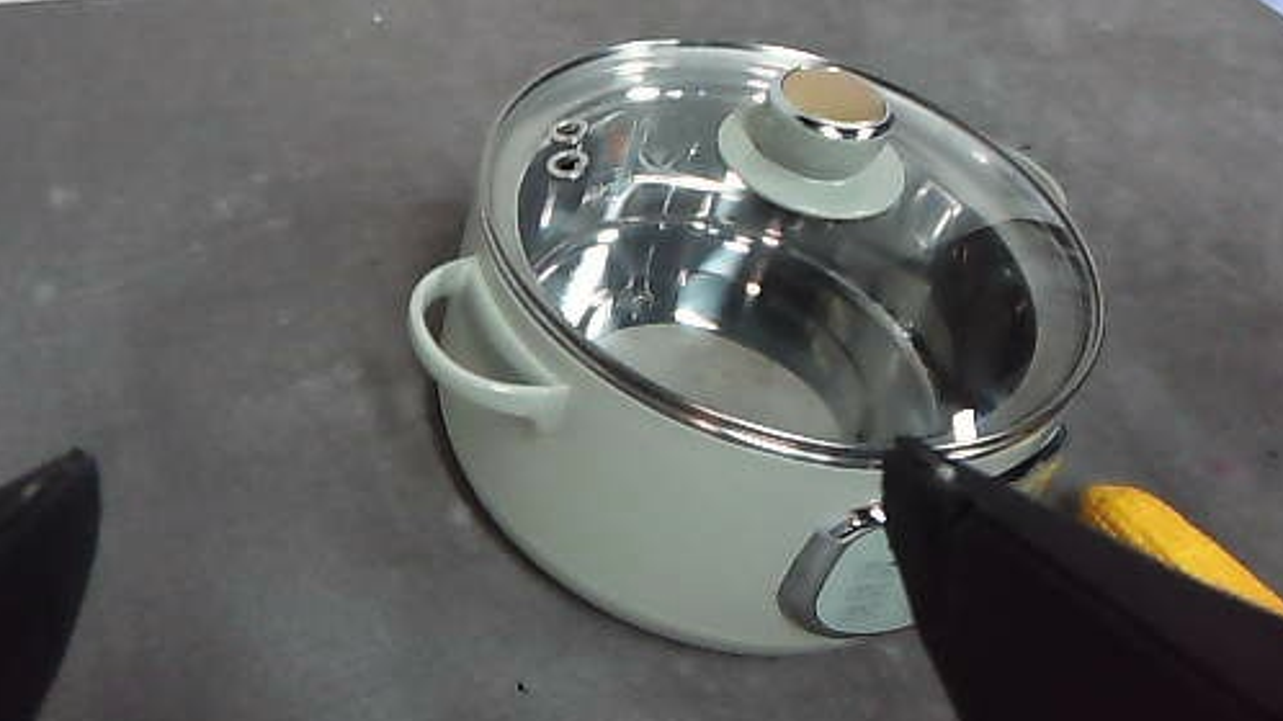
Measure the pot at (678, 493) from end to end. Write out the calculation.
Physical size ≈ 20.6 cm
Edge pixels: (473, 215), (1014, 476)
Size in pixels = sqrt((1014 - 473)^2 + (476 - 215)^2) = 601 px
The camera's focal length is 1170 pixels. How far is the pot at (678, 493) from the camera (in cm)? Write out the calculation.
Distance from the camera = focal length * physical size / size in pixels = 1170 * 20.6 / 601 = 40.1 cm
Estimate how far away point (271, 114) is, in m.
0.69
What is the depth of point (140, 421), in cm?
51.4
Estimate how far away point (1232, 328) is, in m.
0.66
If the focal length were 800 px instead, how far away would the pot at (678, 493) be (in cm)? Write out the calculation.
Distance from the camera = focal length * physical size / size in pixels = 800 * 20.6 / 601 = 27.4 cm
